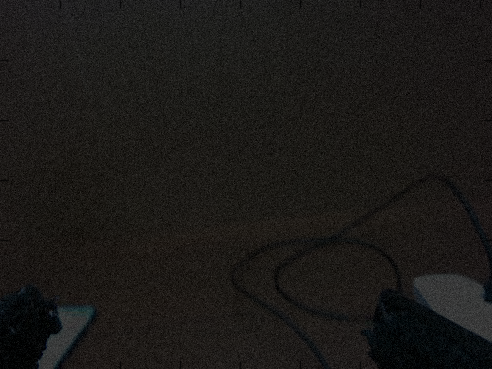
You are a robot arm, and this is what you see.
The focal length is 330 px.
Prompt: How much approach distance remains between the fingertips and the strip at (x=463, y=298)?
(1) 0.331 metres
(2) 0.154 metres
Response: 2

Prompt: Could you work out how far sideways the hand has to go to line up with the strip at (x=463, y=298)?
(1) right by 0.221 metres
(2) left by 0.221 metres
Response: 1

